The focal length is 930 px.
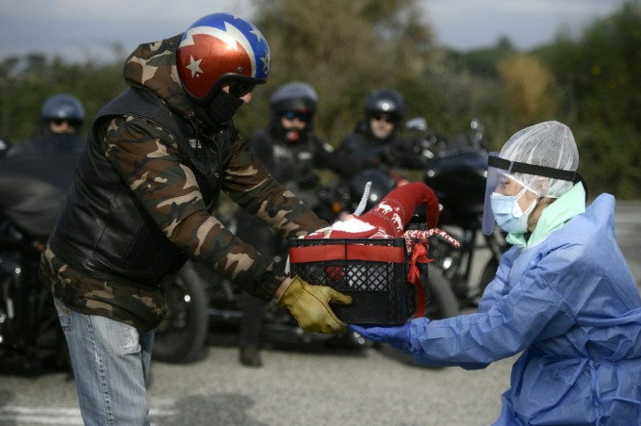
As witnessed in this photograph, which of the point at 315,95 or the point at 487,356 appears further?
the point at 315,95

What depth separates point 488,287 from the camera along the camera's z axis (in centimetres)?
347

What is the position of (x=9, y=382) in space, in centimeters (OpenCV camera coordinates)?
(-214, 117, 644)

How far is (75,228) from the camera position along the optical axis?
3487 millimetres

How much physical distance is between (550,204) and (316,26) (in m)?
18.6

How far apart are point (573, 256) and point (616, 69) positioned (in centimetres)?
2115

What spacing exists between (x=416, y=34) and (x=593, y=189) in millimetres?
8827

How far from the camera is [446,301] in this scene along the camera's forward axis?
6.58 m

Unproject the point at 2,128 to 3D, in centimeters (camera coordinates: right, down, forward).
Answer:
(-566, -150, 1663)

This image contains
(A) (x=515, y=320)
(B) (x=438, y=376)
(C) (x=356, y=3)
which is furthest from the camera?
(C) (x=356, y=3)

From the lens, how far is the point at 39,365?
641cm

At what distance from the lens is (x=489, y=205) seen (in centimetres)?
348

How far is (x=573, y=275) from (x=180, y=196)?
1.35 meters

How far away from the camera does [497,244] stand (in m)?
7.42

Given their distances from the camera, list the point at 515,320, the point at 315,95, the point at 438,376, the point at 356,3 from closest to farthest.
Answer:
1. the point at 515,320
2. the point at 438,376
3. the point at 315,95
4. the point at 356,3

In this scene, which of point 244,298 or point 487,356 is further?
point 244,298

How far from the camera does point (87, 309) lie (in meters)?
3.44

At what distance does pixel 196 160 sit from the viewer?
347 cm

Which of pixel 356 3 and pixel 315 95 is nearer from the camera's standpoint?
pixel 315 95

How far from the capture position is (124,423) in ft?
11.3

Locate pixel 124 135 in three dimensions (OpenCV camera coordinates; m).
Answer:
(-0.69, -0.27, 3.29)

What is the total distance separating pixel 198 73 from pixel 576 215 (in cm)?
144

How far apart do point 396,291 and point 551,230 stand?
57 centimetres
